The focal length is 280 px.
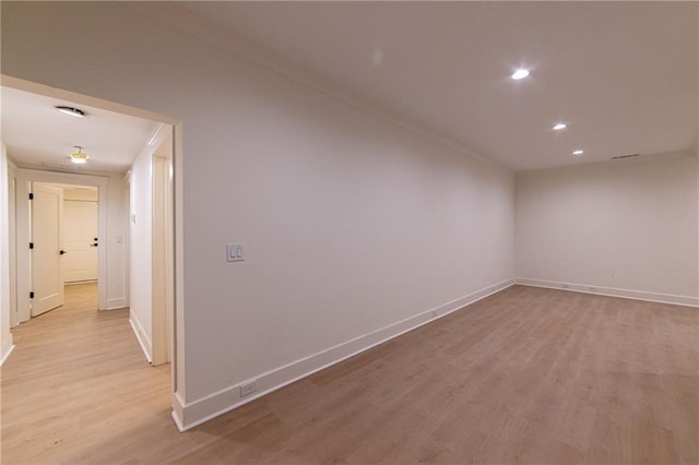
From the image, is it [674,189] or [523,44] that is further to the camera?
[674,189]

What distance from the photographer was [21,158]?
13.1 ft

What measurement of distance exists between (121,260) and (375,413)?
558 centimetres

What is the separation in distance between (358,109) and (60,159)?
4506 mm

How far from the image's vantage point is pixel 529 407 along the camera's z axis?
2.13m

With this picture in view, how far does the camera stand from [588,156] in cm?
542

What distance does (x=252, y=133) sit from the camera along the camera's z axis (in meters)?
2.21

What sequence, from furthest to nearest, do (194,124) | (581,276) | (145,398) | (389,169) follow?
1. (581,276)
2. (389,169)
3. (145,398)
4. (194,124)

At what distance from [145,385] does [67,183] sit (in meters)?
4.20

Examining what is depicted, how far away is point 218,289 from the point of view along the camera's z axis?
2.04 meters

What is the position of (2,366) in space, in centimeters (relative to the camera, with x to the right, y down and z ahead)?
(-349, 134, 280)

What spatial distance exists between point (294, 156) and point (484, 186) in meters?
4.37

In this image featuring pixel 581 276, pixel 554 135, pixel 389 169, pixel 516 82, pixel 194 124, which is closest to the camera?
pixel 194 124

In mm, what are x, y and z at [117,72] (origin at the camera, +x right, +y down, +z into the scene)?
(-1357, -936, 1630)

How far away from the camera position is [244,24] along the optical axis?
1.93 metres

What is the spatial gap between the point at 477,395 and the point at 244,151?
8.92ft

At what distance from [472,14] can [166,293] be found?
11.7 ft

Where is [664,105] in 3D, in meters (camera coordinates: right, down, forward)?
(3.53, -1.43, 3.12)

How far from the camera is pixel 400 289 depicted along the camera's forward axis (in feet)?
11.8

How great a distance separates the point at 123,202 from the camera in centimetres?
524

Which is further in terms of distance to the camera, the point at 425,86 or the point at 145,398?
the point at 425,86

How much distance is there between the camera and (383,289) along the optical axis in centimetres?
335

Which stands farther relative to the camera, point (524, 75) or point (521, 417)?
point (524, 75)
